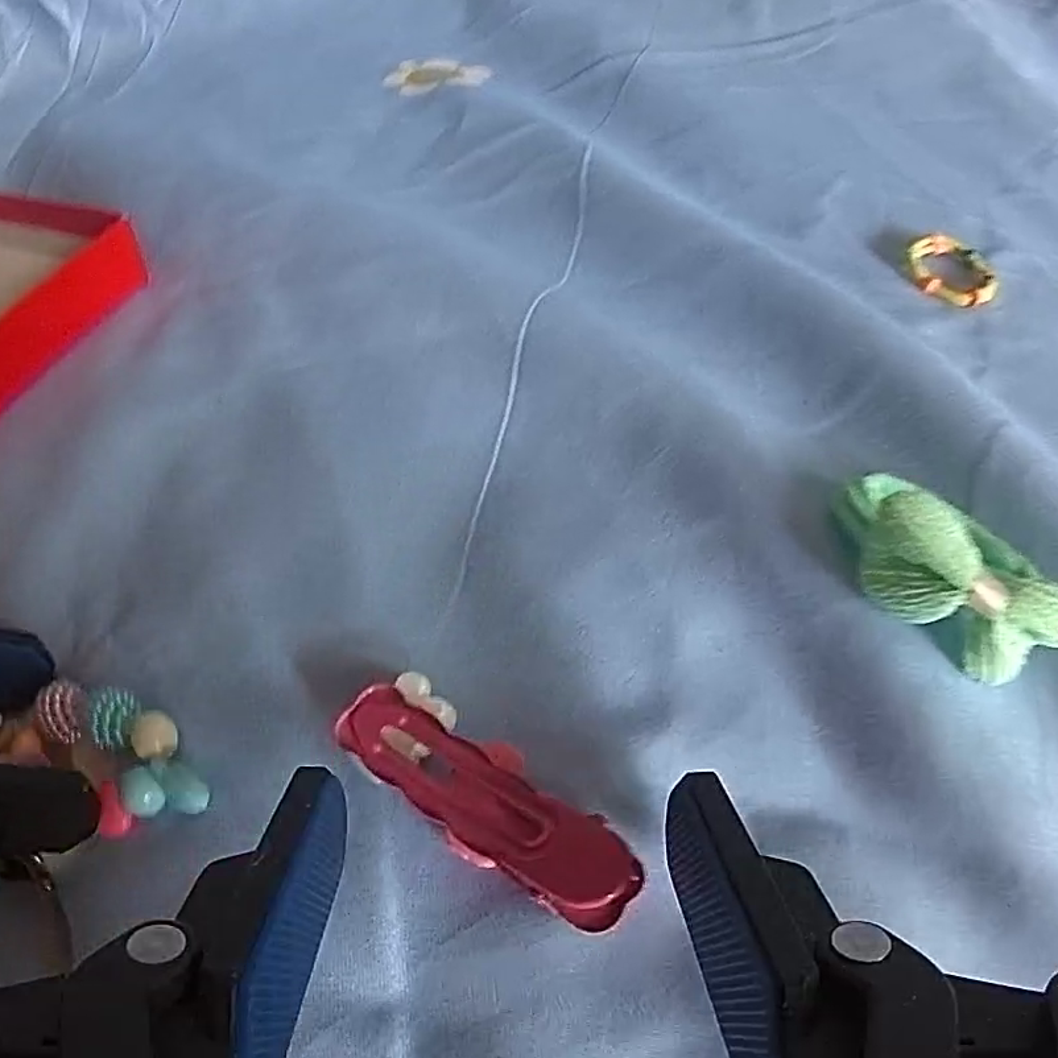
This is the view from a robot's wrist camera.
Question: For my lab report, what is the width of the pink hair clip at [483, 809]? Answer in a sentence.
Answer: For the pink hair clip at [483, 809], the width is 1.9 centimeters.

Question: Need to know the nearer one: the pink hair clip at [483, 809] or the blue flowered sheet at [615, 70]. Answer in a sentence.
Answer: When the pink hair clip at [483, 809] and the blue flowered sheet at [615, 70] are compared by distance to the camera, the closer is the pink hair clip.

